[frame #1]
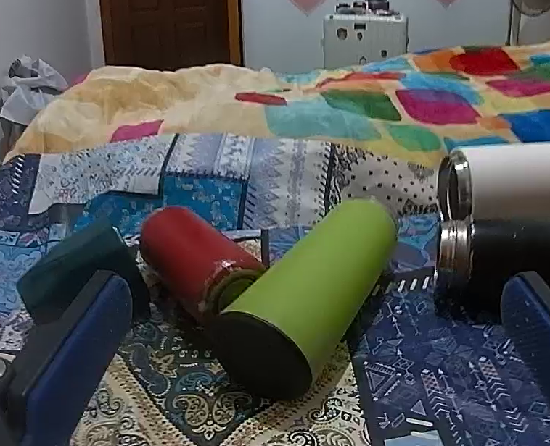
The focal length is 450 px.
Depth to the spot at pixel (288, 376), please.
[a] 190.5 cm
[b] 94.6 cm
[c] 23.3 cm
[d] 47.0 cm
[c] 23.3 cm
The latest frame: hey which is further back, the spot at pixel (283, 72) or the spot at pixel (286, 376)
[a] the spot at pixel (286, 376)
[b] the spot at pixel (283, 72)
[b] the spot at pixel (283, 72)
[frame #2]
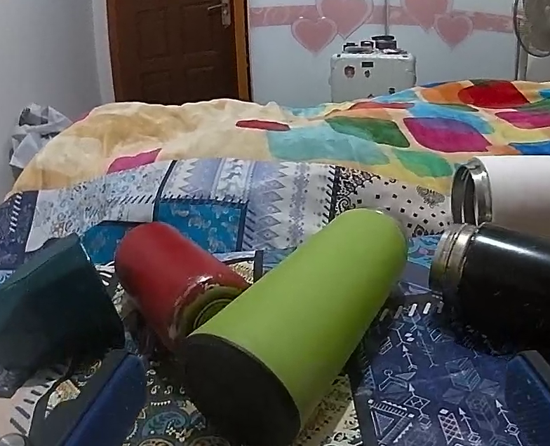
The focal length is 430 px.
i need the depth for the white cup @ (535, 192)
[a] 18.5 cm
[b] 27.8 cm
[b] 27.8 cm
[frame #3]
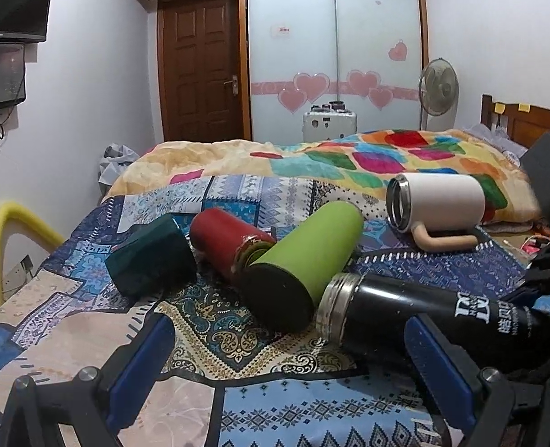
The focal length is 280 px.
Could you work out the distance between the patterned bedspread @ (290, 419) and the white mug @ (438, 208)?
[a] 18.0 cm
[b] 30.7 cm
[b] 30.7 cm
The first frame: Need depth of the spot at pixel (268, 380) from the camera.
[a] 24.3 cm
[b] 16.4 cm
[a] 24.3 cm
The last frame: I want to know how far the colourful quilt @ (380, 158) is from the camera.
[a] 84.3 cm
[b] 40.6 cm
[a] 84.3 cm
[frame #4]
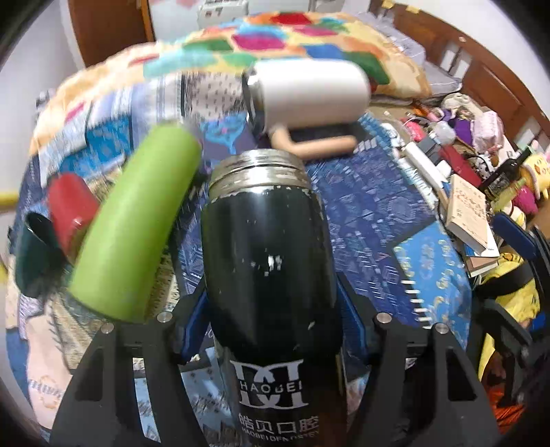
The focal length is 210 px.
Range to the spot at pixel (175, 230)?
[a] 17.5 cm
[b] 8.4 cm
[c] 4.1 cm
[a] 17.5 cm
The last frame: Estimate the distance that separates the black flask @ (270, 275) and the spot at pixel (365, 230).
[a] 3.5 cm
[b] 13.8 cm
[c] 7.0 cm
[b] 13.8 cm
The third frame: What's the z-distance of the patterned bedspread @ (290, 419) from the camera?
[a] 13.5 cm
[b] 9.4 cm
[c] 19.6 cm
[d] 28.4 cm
[a] 13.5 cm
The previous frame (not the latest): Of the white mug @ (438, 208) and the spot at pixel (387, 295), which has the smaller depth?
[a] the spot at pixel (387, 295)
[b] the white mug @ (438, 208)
[a] the spot at pixel (387, 295)
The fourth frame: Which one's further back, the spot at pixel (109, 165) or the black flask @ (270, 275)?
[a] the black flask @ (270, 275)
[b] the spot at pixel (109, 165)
[b] the spot at pixel (109, 165)
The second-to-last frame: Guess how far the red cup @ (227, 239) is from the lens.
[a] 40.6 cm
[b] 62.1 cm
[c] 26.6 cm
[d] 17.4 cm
[c] 26.6 cm
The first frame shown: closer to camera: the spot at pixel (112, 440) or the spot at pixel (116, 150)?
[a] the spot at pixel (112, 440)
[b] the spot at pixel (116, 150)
[a] the spot at pixel (112, 440)
